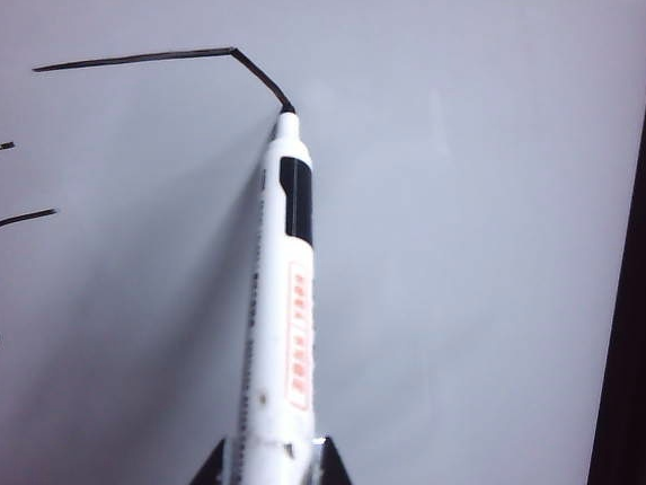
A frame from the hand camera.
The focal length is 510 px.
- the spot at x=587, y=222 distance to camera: 17.6 cm
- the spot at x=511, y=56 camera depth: 14.8 cm
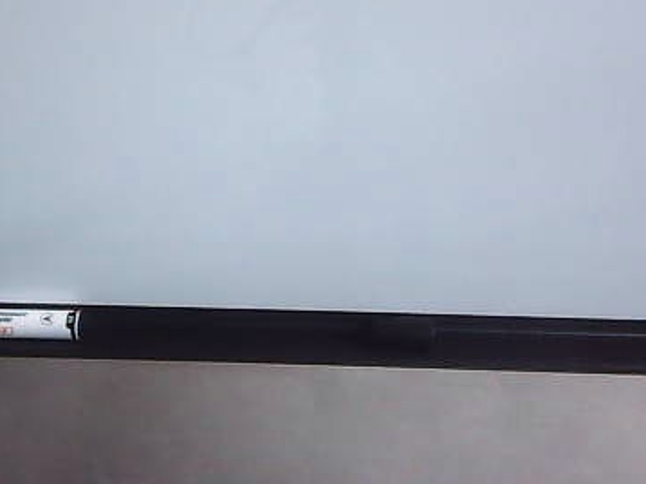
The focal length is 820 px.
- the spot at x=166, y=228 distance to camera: 41.1 cm
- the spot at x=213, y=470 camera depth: 125.3 cm
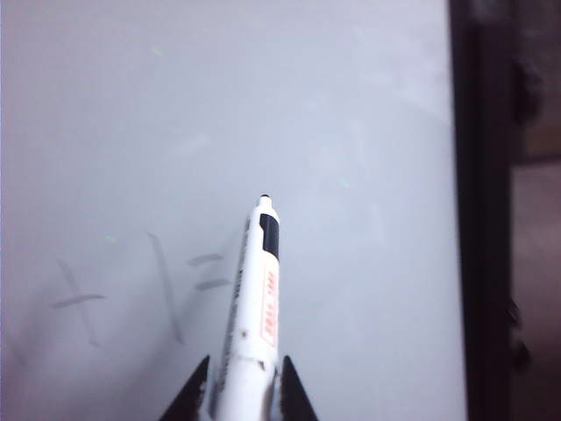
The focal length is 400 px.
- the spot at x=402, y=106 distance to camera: 30.6 cm
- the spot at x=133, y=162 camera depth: 35.1 cm
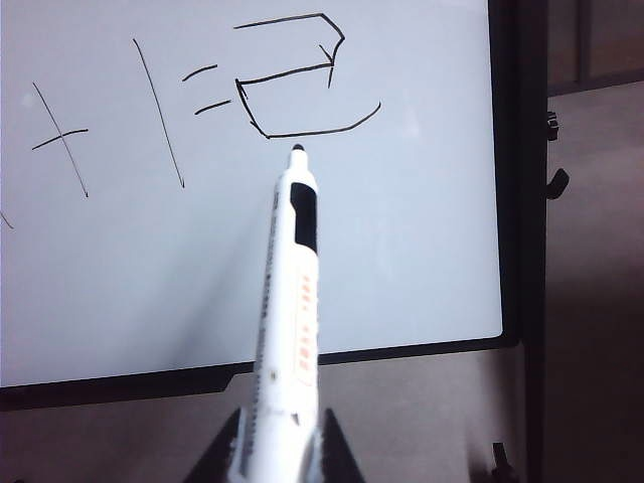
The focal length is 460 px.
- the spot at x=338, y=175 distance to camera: 40.8 cm
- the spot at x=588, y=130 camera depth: 251.4 cm
